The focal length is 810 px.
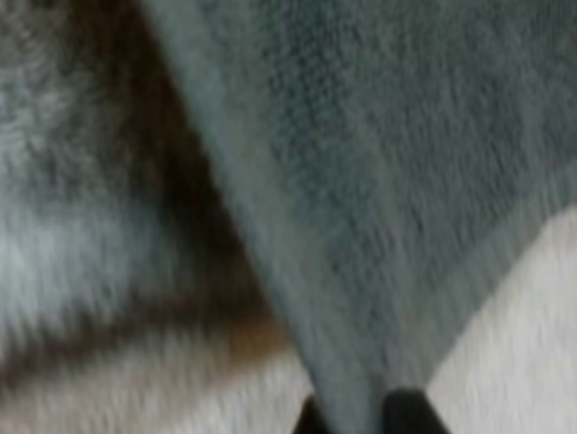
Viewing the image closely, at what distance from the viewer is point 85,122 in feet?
0.42

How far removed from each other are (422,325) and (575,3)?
6.5 cm

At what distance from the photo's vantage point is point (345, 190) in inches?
4.77

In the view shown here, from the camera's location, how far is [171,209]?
5.40 inches

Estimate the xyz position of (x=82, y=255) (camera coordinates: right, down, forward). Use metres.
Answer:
(-0.033, 0.006, 0.132)

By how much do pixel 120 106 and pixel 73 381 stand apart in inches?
1.79

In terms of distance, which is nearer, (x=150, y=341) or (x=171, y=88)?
(x=171, y=88)

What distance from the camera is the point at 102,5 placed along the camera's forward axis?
0.392 ft

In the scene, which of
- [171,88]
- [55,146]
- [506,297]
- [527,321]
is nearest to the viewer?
[171,88]

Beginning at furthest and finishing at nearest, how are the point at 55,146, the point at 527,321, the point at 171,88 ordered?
the point at 527,321
the point at 55,146
the point at 171,88

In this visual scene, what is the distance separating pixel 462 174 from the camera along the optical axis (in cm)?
13.8

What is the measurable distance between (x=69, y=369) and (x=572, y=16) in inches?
4.21

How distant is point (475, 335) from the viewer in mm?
149

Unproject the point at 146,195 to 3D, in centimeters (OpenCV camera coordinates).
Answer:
(-2.4, -0.4, 13.8)

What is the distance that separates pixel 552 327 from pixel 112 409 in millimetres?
138

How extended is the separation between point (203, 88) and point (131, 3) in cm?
1.4

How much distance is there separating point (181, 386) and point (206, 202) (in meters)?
0.05

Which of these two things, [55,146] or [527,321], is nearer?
[55,146]

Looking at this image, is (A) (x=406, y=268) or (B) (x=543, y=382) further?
(B) (x=543, y=382)

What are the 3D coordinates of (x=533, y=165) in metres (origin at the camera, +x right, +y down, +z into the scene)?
(0.046, -0.010, 0.149)

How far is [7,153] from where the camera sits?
0.12 m

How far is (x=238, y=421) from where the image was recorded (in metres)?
0.16

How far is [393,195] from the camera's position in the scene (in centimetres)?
12.8
